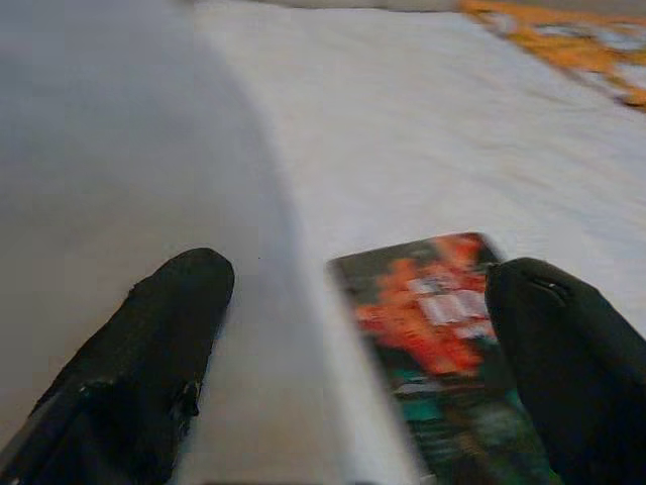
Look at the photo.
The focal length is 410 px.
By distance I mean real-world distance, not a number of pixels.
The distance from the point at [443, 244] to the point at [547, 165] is 0.289 meters.
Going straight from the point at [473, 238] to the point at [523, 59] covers 0.710 meters.
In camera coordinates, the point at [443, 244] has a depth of 0.375 meters.
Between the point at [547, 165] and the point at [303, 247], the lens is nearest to the point at [303, 247].
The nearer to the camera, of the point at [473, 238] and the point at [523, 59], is the point at [473, 238].
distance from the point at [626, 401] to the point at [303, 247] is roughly 0.317 meters
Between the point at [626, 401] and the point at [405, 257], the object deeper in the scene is the point at [405, 257].
